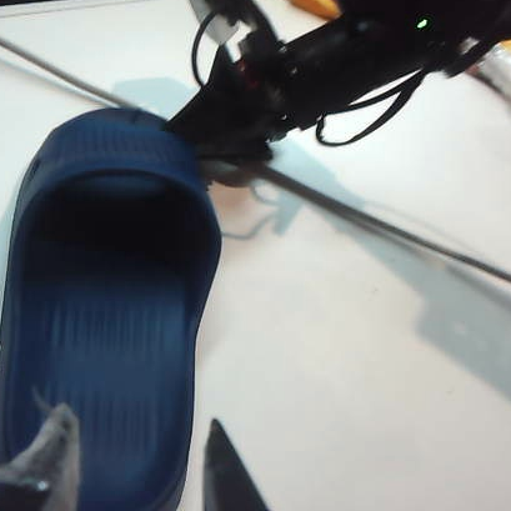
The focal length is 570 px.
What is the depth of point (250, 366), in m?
0.32
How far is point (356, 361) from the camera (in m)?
0.35
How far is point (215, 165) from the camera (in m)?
0.44
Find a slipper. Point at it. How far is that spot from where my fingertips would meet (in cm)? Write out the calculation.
Where the fingertips would meet: pixel (140, 440), depth: about 9.5 cm
Slipper: pixel (116, 236), depth: about 32.3 cm
Ahead = object depth - fingertip depth = 32.3 - 9.5 = 22.8 cm
Right of the fingertips: about -3.6 cm
Down from the fingertips: about -2.4 cm
Total distance = sqrt(ahead^2 + right^2 + down^2) = sqrt(22.8^2 + (-3.6)^2 + (-2.4)^2) = 23.2 cm
